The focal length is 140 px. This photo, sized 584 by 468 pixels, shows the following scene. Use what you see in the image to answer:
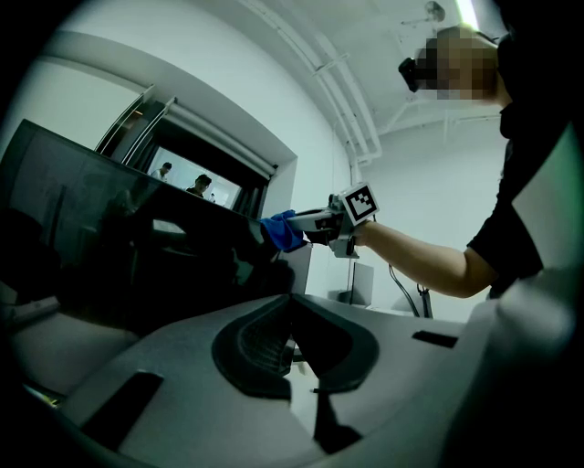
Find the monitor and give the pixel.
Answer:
(110, 251)

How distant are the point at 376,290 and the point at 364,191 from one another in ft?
5.549

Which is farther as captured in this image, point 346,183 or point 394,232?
point 346,183

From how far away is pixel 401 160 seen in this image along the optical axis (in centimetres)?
156.7

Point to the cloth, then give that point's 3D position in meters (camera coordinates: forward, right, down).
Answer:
(284,230), at (0.277, -0.013, 0.003)

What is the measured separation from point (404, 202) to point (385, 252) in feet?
5.959

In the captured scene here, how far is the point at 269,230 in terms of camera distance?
0.251m

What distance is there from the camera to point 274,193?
0.812 metres

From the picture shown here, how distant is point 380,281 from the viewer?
142.2 cm

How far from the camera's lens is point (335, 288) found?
1052 millimetres

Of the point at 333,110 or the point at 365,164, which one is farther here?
the point at 365,164

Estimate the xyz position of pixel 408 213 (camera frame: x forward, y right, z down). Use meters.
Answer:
(1.403, 1.474, -0.200)

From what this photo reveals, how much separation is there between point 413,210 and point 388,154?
98.5 cm

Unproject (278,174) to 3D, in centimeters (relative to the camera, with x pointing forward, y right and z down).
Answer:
(84.0, -7.4, -35.3)

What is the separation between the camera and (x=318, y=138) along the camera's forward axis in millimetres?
1050

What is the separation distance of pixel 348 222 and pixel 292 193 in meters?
0.498

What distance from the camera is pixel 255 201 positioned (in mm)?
857

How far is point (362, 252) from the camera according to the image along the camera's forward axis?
4.980ft

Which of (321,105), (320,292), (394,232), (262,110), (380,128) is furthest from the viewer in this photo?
(380,128)
